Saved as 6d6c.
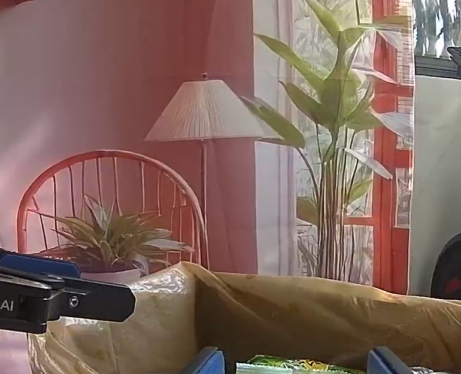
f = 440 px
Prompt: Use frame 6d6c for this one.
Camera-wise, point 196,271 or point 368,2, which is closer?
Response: Point 196,271, it seems.

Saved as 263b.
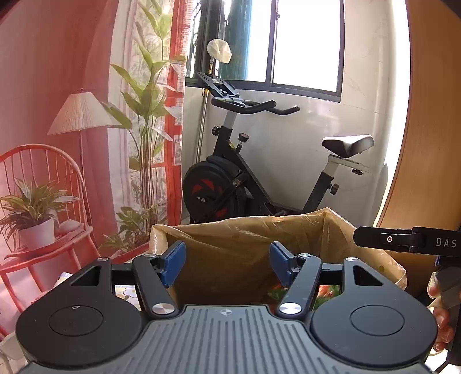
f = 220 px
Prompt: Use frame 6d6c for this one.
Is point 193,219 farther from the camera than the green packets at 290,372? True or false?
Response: True

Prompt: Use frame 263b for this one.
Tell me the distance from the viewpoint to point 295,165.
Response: I'd estimate 122.7 centimetres.

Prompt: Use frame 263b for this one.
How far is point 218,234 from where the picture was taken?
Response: Somewhere near 31.1 centimetres.

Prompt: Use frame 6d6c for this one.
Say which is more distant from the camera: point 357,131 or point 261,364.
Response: Point 357,131 is more distant.

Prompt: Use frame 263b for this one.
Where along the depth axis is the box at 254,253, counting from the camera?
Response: Maybe 32.9 centimetres.

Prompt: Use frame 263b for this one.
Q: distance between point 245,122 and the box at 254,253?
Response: Estimated: 115.8 centimetres.

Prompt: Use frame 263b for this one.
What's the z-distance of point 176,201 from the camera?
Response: Maybe 105.4 centimetres.

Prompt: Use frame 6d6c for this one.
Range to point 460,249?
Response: Looks like 114.3 centimetres.

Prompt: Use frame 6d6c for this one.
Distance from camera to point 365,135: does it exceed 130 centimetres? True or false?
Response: False

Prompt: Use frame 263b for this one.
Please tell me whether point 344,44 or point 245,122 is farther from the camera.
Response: Point 245,122, by depth.

